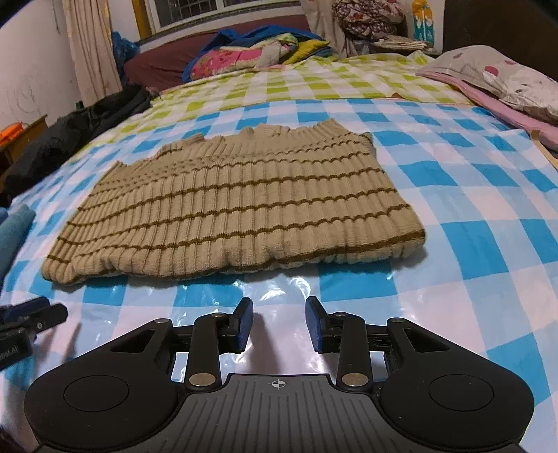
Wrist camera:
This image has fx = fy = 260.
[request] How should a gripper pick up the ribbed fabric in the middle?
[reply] Pinch an edge and lift gently.
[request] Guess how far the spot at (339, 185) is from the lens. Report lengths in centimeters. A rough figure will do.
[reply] 21 centimeters
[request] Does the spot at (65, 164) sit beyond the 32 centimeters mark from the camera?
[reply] Yes
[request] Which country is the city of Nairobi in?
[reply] Nairobi is in Kenya.
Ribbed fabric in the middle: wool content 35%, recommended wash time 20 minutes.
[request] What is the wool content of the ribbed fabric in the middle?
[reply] Its wool content is 35%.
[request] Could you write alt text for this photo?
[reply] A ribbed brown textile lies spread on a checkered cloth, with black gripper parts in the foreground.
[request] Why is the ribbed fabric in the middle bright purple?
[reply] It isn't purple; the ribbed fabric is brown.
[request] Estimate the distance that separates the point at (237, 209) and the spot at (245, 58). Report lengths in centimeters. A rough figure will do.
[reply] 161 centimeters
